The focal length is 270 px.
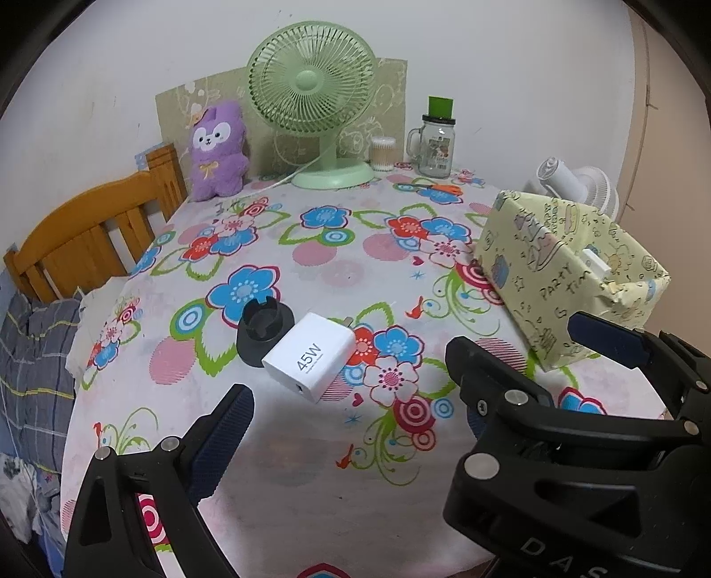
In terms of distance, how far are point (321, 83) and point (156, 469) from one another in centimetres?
46.0

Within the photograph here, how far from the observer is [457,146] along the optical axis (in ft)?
2.010

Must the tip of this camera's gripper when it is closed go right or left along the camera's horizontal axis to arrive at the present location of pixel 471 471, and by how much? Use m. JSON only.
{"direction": "right", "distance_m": 0.024}

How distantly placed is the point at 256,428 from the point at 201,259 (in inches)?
10.15

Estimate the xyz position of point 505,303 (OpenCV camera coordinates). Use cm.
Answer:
(14.8, -0.8, 24.7)

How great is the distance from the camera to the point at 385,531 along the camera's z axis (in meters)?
0.123

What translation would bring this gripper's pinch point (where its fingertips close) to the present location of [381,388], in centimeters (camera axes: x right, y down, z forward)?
(1.7, 2.3, 6.5)

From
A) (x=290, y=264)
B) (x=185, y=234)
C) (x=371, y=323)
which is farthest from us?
(x=185, y=234)

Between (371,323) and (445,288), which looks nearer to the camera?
(371,323)

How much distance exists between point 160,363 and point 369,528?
22.5 cm

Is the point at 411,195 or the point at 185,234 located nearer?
the point at 185,234

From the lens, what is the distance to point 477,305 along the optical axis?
256 millimetres

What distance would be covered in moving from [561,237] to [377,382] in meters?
0.293

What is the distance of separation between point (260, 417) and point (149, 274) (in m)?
0.295

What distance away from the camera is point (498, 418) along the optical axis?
62 mm

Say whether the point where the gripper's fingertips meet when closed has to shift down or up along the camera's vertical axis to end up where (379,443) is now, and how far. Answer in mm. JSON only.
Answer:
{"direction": "down", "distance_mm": 53}

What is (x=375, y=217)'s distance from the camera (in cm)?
38.6

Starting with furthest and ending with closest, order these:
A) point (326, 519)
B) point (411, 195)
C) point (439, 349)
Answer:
point (411, 195) > point (439, 349) > point (326, 519)

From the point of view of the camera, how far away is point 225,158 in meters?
0.445

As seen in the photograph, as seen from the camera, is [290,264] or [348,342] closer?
[348,342]

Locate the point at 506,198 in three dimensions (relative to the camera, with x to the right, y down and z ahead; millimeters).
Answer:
(140, -107, 217)

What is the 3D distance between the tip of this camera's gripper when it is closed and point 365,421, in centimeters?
6.3

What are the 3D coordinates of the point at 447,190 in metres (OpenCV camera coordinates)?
(0.173, -0.235, 0.476)

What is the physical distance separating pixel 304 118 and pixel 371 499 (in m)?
0.487

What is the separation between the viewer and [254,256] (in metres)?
0.322

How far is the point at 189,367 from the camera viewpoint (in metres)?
0.206

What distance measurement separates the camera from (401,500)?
13.8 cm
